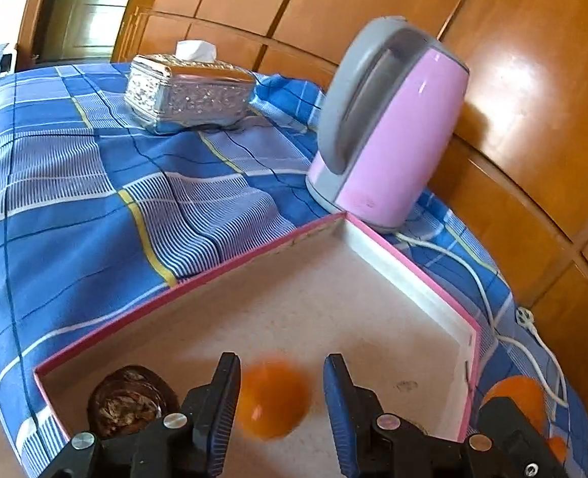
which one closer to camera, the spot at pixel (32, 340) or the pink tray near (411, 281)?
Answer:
Going with the spot at pixel (32, 340).
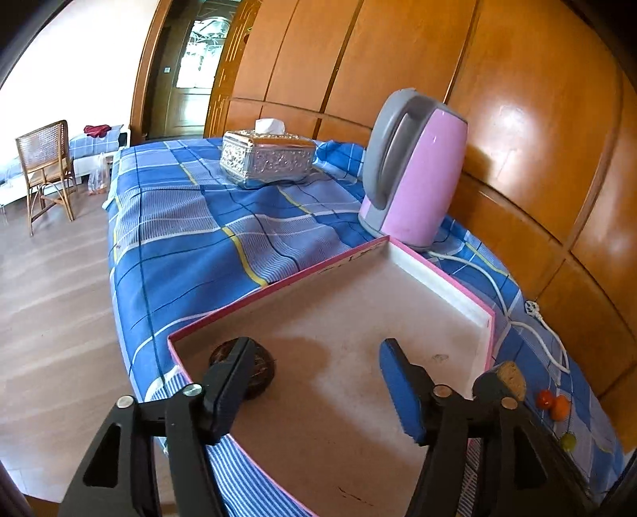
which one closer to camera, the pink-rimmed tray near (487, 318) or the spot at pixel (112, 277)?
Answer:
Going with the spot at pixel (112, 277).
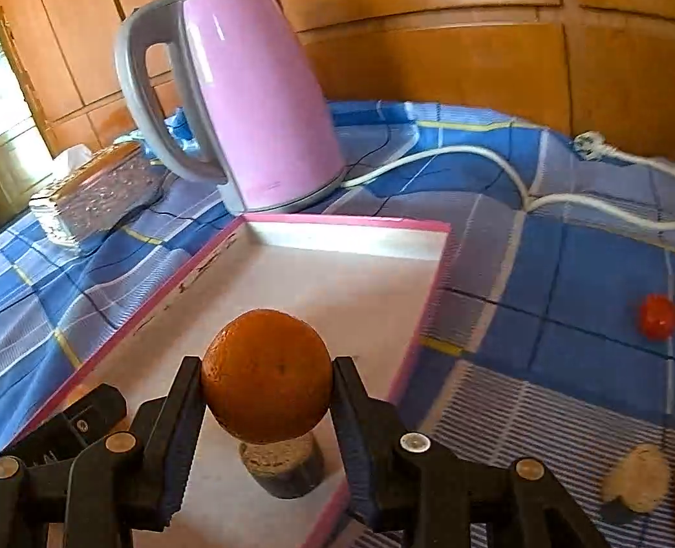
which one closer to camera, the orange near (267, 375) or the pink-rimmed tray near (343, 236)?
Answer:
Going with the orange.
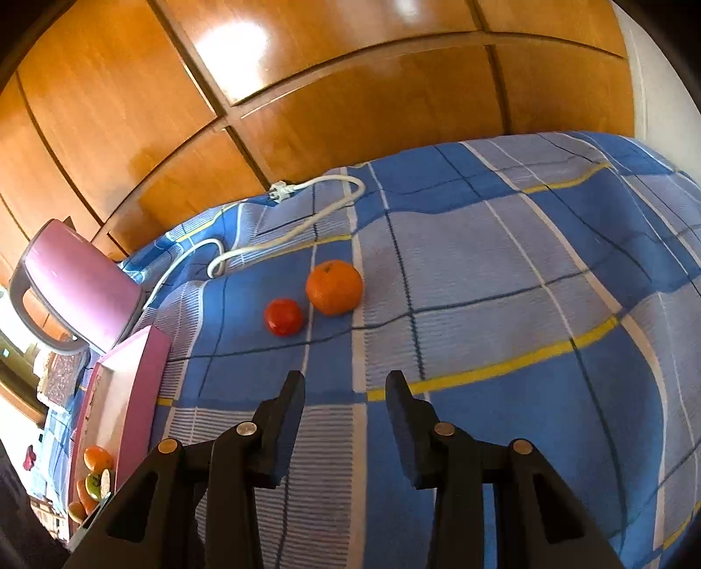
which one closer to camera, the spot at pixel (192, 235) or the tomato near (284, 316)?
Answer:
Going with the tomato near (284, 316).
